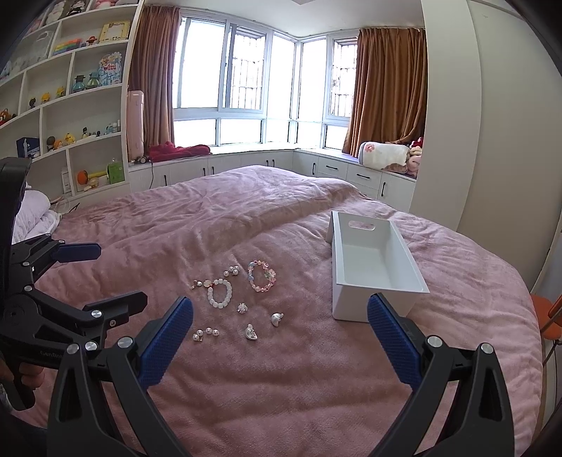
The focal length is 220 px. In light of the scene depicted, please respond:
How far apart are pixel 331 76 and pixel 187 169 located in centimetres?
225.9

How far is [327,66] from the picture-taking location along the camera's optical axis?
2.216 metres

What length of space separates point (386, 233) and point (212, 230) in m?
0.490

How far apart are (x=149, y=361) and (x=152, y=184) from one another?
1.696m

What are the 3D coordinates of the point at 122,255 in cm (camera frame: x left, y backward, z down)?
(41.6, -45.2, 5.8)

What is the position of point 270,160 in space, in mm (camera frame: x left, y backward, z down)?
(109, -2161, -762)

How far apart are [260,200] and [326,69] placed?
8.706ft

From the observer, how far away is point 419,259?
550mm

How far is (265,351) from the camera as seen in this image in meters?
0.321

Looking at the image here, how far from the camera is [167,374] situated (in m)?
0.251

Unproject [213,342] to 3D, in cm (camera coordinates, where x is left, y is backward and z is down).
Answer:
(11.4, -31.9, 18.4)

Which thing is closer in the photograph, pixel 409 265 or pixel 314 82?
pixel 409 265

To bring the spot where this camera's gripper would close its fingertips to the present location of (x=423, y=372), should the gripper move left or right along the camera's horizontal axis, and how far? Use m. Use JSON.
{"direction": "right", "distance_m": 0.054}

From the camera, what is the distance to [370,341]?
1.087 feet

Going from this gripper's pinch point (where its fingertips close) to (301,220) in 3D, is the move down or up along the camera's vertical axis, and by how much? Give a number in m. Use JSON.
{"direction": "up", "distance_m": 0.081}

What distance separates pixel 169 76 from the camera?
1415 millimetres

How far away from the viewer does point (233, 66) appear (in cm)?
196.2

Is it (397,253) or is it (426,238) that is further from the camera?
(426,238)

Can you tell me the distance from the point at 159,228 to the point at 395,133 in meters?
2.277

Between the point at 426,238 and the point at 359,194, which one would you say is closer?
the point at 426,238

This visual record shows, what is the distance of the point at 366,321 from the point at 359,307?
0.050 metres

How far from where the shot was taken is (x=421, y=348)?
0.066 meters

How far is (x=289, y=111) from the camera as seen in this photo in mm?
2839

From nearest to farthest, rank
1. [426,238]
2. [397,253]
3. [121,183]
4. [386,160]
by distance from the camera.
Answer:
[397,253] < [426,238] < [121,183] < [386,160]

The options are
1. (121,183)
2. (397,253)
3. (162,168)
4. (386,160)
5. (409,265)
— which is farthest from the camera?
(386,160)

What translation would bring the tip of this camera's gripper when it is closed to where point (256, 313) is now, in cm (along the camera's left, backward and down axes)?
(4.7, -26.1, 11.4)

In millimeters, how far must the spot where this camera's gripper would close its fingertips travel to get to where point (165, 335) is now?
73
